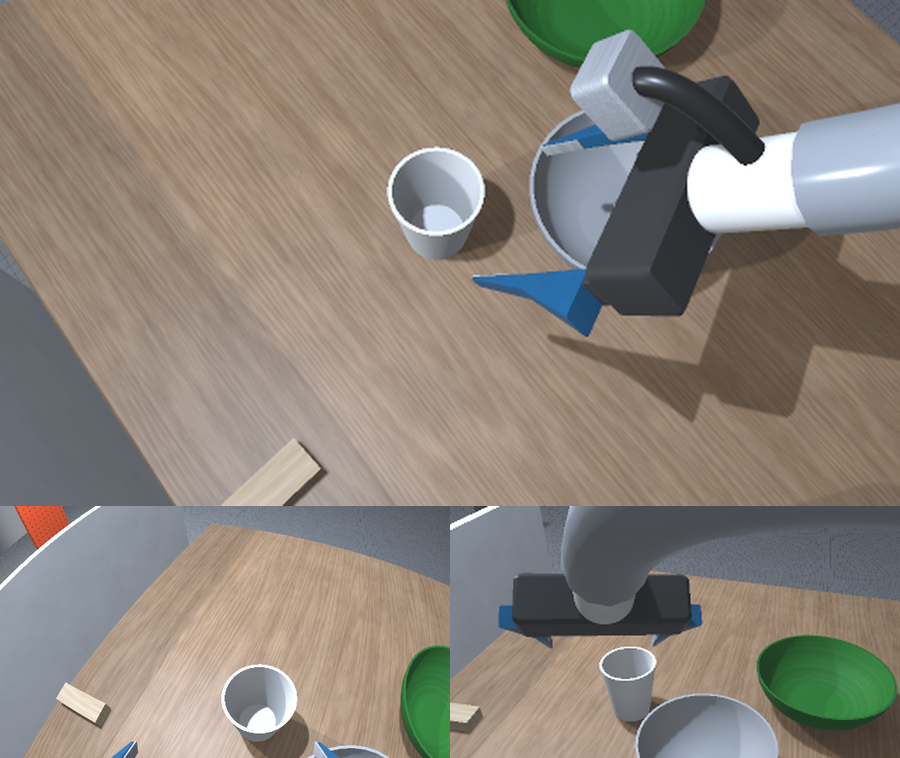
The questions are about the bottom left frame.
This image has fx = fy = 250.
fingertips → the block = 26.9 cm.
left or right from the gripper to the cup = Right.
the cup depth along approach from the gripper tips = 16.7 cm.
